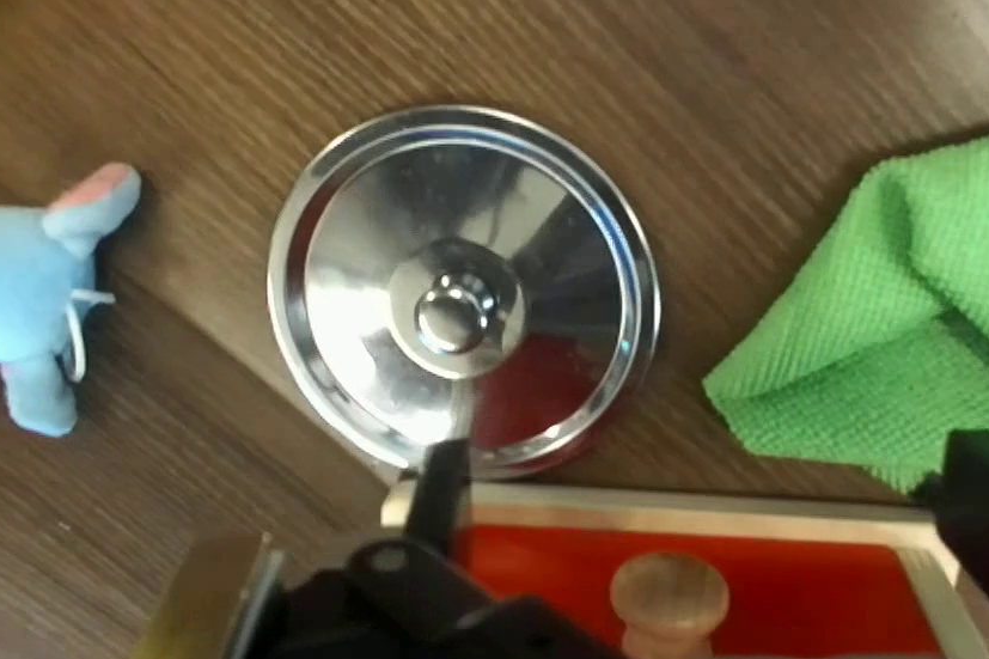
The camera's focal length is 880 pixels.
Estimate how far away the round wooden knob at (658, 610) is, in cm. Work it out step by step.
Real span: about 2.3 cm
Edge pixels: (619, 620), (729, 593)
Span in the image = sqrt((729 - 619)^2 + (620 - 593)^2) = 113 px
Distance = focal length * real span / span in the image = 880 * 2.3 / 113 = 17.9 cm
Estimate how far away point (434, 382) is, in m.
0.23
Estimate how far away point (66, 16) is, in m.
0.21
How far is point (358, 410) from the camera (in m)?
0.24
